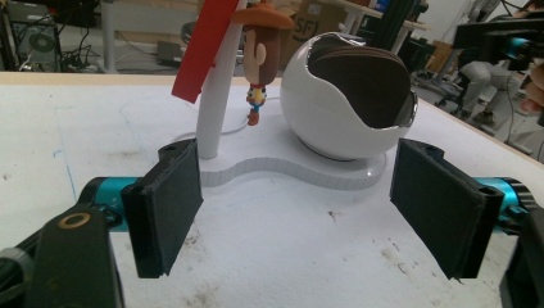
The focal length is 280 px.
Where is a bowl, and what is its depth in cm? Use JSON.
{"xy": [347, 109], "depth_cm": 22.3}
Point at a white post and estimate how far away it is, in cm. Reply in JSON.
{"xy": [214, 109], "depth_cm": 20.6}
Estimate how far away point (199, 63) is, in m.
0.17
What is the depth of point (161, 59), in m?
1.92
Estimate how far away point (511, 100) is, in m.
2.58
